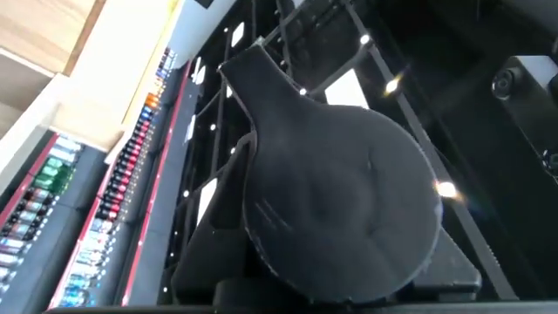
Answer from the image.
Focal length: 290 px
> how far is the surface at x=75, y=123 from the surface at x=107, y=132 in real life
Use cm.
8.3
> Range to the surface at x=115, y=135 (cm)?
84.5
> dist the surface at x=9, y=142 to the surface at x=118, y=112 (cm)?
44.3
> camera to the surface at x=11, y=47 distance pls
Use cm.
61.1
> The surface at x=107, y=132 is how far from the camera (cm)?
84.0
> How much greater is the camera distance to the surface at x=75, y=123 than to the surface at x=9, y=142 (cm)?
31.2
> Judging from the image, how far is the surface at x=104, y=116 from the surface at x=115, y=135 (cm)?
7.2
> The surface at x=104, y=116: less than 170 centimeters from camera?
yes
